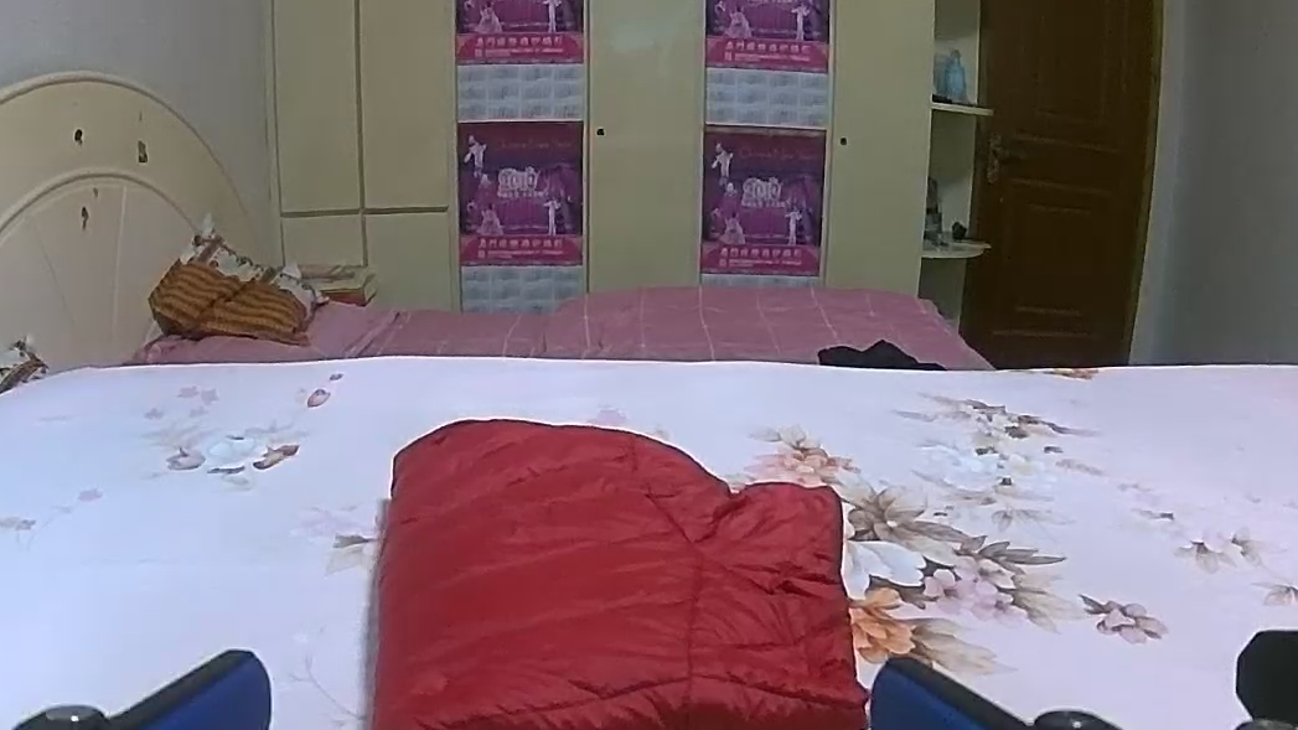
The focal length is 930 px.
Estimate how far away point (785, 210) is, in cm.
279.3
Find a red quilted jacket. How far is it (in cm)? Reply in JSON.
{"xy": [610, 606], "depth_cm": 42.7}
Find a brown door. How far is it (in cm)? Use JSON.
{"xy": [1056, 123], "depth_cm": 305.3}
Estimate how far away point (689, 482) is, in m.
0.547
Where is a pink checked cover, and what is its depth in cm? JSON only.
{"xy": [722, 321], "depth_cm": 216.6}
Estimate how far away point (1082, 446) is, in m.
0.791
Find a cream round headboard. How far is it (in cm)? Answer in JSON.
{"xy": [27, 247], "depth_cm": 141.6}
